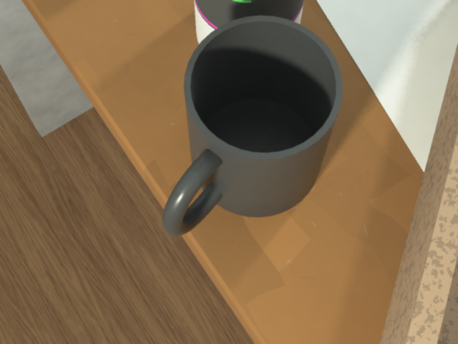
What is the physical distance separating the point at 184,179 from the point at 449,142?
5.09 inches

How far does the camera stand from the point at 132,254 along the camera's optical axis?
4.423 feet

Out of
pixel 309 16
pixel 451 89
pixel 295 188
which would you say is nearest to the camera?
pixel 295 188

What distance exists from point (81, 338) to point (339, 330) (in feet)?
3.14

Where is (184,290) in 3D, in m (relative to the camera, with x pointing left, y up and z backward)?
(0.074, -0.196, -1.327)

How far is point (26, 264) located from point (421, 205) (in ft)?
3.40

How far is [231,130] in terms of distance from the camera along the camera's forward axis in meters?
0.44

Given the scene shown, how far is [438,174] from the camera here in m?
0.39

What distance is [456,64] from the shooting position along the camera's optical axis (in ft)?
1.45

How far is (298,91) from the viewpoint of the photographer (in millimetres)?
424

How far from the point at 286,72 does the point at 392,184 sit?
0.284 feet

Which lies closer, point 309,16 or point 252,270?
point 252,270

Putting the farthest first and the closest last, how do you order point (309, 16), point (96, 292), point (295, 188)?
point (96, 292) > point (309, 16) > point (295, 188)

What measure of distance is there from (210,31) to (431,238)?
0.16 metres

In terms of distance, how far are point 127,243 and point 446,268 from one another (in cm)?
104.8

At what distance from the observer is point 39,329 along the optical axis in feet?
4.28

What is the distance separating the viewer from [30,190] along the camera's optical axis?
138.6 cm

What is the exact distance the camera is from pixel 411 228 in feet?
1.38

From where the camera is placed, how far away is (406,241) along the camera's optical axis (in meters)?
0.43

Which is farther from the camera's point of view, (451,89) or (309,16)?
(309,16)

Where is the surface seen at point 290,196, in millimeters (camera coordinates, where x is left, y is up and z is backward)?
(-31, -12, -409)

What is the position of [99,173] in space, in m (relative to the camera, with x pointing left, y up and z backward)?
(0.226, -0.002, -1.398)

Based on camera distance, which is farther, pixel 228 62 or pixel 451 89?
pixel 451 89
